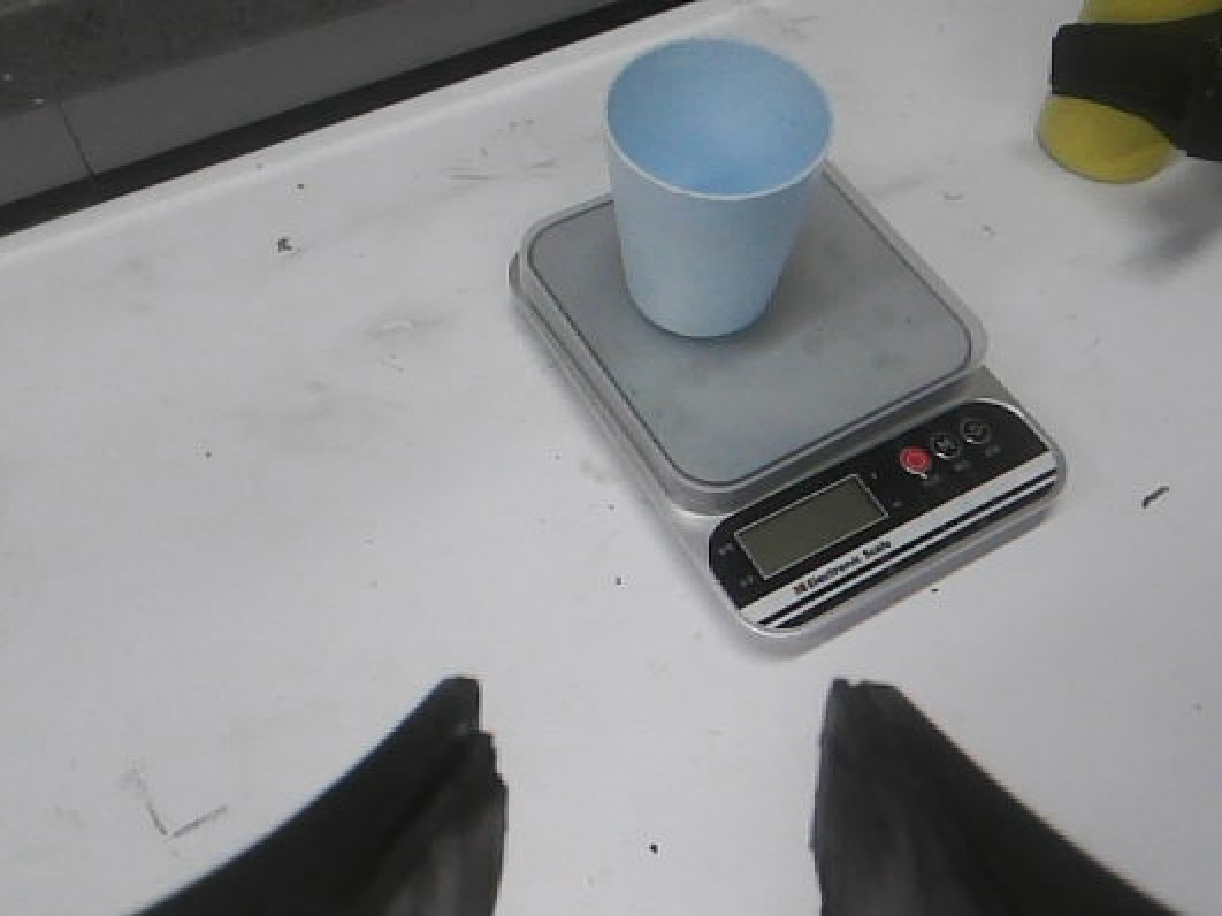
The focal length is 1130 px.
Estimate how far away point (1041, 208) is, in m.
0.53
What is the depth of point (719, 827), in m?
0.37
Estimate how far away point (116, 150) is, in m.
0.49
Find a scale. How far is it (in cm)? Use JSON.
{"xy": [834, 454], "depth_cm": 41.5}
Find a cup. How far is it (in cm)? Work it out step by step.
Position in the image: (714, 120)
Edge pixels: (613, 188), (811, 188)
Size in the image = 811 − 613 = 198 px
True size ≈ 6.4 cm
Depth = focal length × true size / size in the image = 1130 × 6.4 / 198 = 36.5 cm
